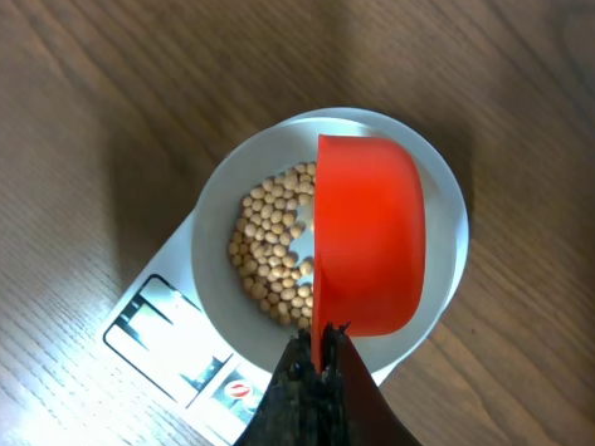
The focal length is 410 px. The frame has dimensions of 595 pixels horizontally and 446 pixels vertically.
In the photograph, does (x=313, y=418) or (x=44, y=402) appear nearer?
(x=313, y=418)

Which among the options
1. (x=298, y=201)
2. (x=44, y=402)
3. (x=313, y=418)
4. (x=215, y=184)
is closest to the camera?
(x=313, y=418)

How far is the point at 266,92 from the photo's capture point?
0.266 m

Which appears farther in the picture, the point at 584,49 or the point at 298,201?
the point at 584,49

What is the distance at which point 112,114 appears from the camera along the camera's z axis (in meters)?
0.264

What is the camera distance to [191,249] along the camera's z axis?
7.08 inches

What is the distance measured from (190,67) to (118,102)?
5.1 centimetres

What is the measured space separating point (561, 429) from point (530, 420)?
0.074 feet

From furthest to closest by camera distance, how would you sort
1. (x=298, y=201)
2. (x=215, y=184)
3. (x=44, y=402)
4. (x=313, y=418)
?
(x=44, y=402) → (x=298, y=201) → (x=215, y=184) → (x=313, y=418)

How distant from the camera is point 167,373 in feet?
0.813

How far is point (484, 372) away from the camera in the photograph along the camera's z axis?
0.875ft

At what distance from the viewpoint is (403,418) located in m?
0.266

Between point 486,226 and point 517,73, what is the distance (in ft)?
0.346

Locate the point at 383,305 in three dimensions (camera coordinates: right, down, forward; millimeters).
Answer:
(22, 22, 105)

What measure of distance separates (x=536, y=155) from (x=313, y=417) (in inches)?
10.58

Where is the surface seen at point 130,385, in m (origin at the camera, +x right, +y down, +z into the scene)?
(-0.107, 0.104, 0.264)

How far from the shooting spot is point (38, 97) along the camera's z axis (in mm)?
263

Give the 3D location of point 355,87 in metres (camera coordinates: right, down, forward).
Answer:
(0.038, -0.089, 0.267)

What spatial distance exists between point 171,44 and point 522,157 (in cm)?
24.3

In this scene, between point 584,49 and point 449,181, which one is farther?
point 584,49

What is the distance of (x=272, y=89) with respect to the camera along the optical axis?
26.6 centimetres

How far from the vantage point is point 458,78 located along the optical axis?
268mm

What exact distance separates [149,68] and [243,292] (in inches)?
6.31
